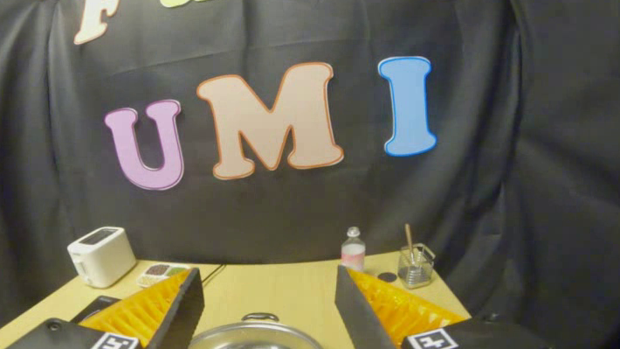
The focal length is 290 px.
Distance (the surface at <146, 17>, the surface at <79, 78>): 30 cm
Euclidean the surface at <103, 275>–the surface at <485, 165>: 125 cm
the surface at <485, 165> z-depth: 78 cm
